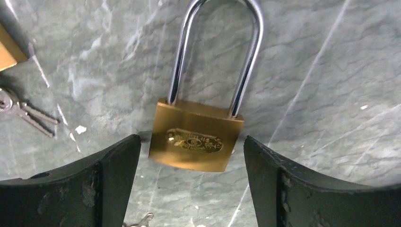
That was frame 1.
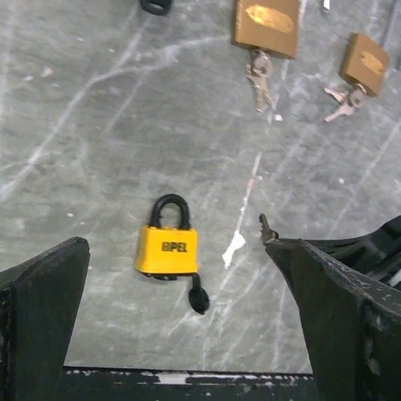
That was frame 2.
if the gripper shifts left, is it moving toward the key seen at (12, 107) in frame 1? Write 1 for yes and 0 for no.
1
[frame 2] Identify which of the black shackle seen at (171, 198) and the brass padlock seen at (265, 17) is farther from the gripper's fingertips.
the brass padlock
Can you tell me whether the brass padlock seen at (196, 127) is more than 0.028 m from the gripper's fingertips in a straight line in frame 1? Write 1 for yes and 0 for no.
0
